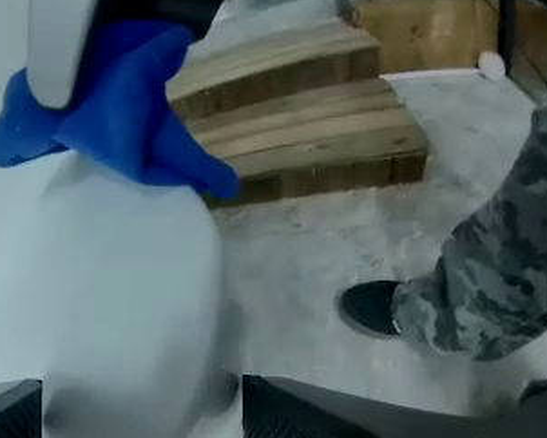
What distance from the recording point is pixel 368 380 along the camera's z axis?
45.2 cm

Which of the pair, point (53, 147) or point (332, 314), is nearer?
point (53, 147)

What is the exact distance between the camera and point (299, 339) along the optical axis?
0.516 metres

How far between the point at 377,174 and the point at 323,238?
201 mm

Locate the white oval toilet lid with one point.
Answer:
[64,323]

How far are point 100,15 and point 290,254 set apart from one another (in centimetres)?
58.4

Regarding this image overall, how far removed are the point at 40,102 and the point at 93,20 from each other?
48 mm

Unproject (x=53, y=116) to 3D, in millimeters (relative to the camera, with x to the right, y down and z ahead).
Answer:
(-106, -58, 106)

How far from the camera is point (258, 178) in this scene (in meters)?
0.702

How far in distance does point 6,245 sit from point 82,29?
0.134 m

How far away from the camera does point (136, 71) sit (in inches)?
4.44

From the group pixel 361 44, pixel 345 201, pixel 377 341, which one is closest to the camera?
pixel 377 341

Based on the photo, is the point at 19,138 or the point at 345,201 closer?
the point at 19,138

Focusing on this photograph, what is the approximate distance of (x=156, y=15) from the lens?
0.128 meters

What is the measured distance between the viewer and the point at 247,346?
0.519 meters

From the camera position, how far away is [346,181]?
0.705 meters

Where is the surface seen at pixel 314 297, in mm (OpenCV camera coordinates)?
(86, 154, 566)

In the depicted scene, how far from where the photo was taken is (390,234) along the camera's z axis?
0.628 metres
